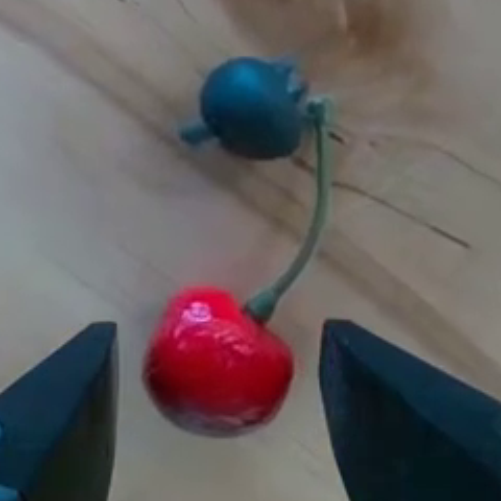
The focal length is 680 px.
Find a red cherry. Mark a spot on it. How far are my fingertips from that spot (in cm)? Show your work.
Where the fingertips would meet: pixel (234, 351), depth ≈ 10.9 cm
Red cherry: pixel (218, 376), depth ≈ 9.9 cm
Ahead = object depth − fingertip depth = 9.9 − 10.9 = -1.0 cm
Right of the fingertips ≈ -0.3 cm
Down from the fingertips ≈ 0.2 cm
Straight-line distance = √(ahead² + right² + down²) = √((-1.0)² + (-0.3)² + 0.2²) = 1.1 cm
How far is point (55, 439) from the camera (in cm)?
6.8
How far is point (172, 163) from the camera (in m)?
0.108
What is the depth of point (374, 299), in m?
0.110
